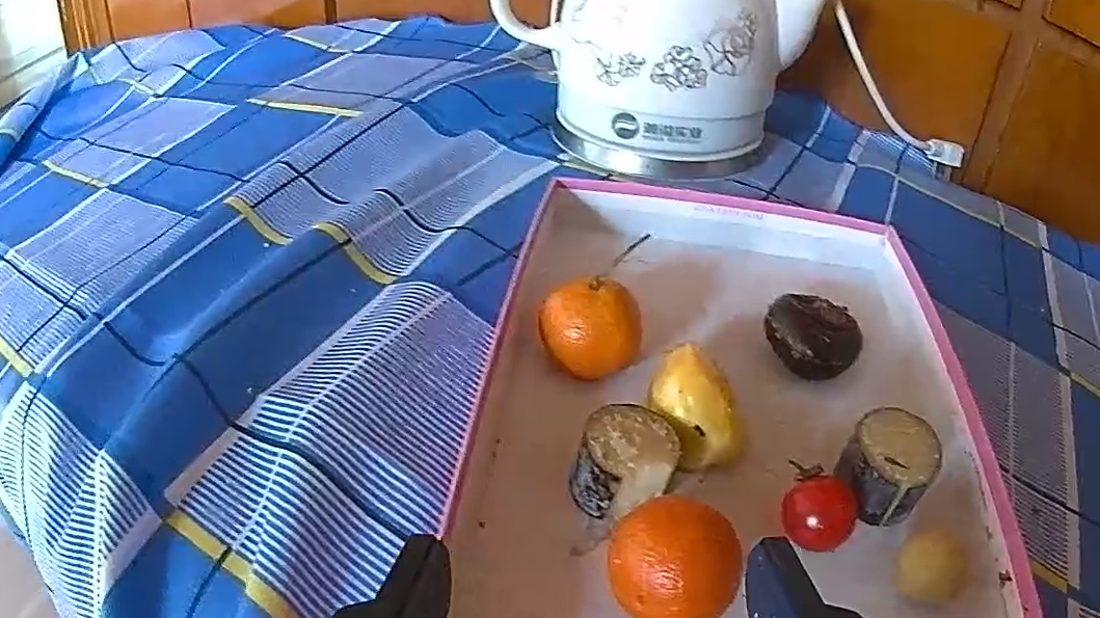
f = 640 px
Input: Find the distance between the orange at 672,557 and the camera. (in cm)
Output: 16.4 cm.
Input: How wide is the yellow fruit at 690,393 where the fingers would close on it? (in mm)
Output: 24 mm.
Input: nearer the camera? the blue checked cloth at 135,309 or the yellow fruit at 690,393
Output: The yellow fruit.
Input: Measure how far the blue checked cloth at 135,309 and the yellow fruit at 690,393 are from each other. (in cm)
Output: 27.3 cm.
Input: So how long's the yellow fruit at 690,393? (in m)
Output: 0.045 m.
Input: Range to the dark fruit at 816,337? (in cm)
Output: 25.5 cm.
